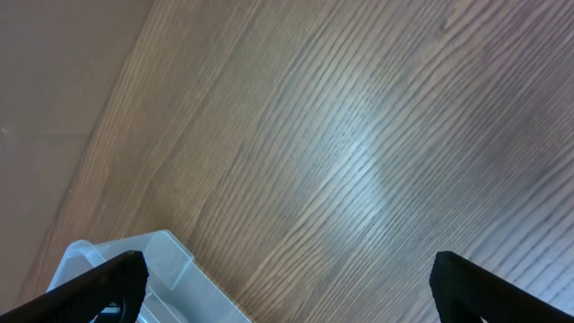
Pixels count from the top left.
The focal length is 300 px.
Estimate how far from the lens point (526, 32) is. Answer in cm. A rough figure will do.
Point (526, 32) sits about 29 cm away.
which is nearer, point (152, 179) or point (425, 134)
Point (425, 134) is closer.
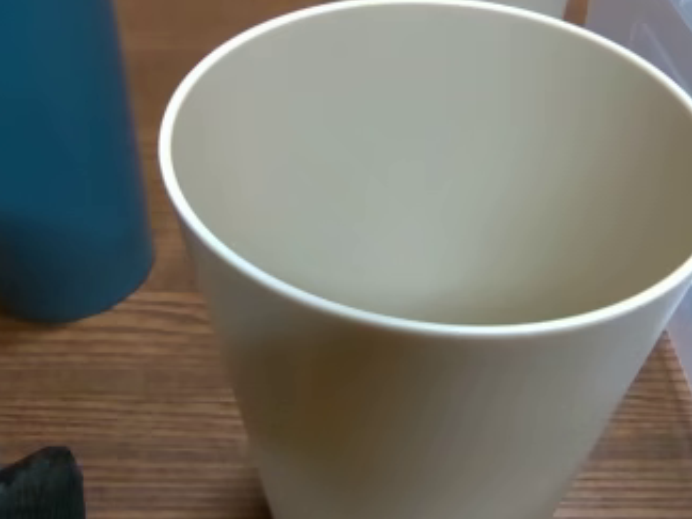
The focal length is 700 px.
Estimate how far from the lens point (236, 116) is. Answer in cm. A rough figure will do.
Point (236, 116) sits about 13 cm away.
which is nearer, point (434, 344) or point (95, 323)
Point (434, 344) is closer.
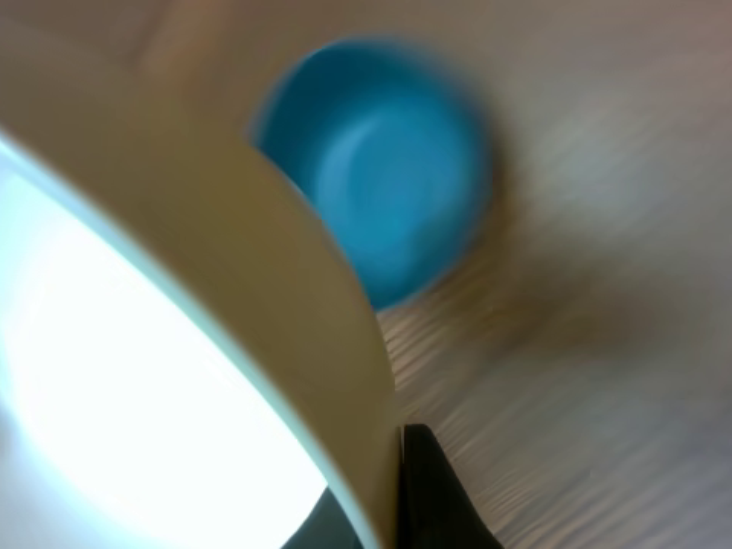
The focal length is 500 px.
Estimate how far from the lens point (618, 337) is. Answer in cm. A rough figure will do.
Point (618, 337) sits about 27 cm away.
